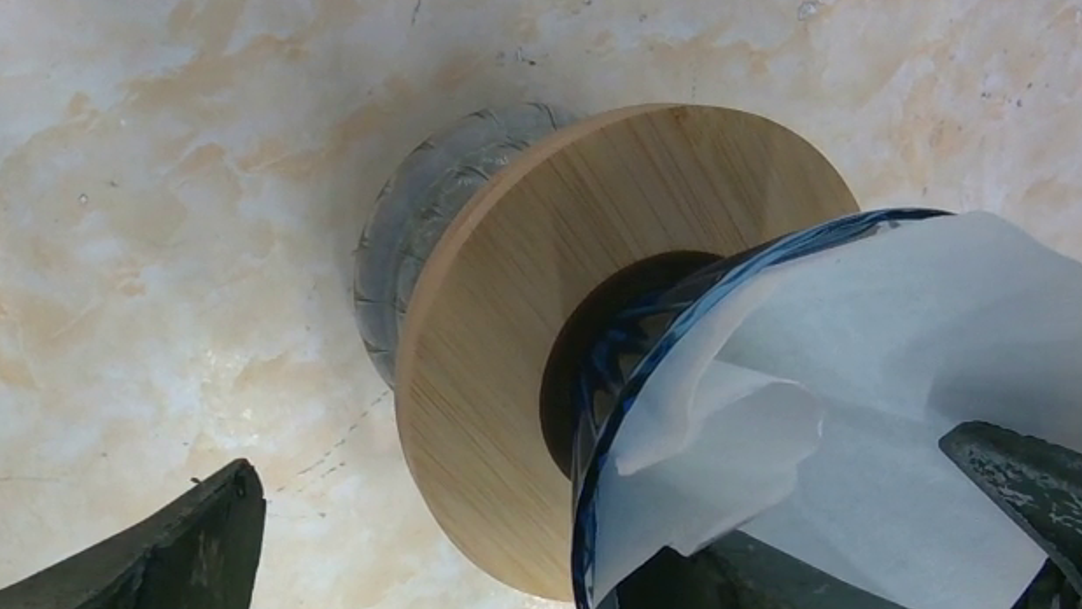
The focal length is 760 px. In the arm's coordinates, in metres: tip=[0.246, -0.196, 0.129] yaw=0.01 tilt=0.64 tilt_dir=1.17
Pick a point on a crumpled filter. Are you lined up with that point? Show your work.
Crumpled filter: at (888, 385)
Spot straight below the gripper: (413, 454)
Error right in the picture ~ 0.068 m
Error up in the picture ~ 0.024 m
Picture right, in the arm's axes = (cos(yaw), sin(yaw)) = (cos(0.01), sin(0.01)) = (1.000, 0.010)
Picture up, in the arm's axes = (-sin(yaw), cos(yaw)) = (-0.010, 1.000)
Move = error right * picture right + error up * picture up = 0.068 * (1.000, 0.010) + 0.024 * (-0.010, 1.000) = (0.068, 0.025) m
Target = tip + move = (0.246, -0.196) + (0.068, 0.025) = (0.314, -0.171) m
Length of the move = sqrt(0.068**2 + 0.025**2) = 0.072 m
Lined up (within 0.02 m)? 0.072 >= 0.02, so no
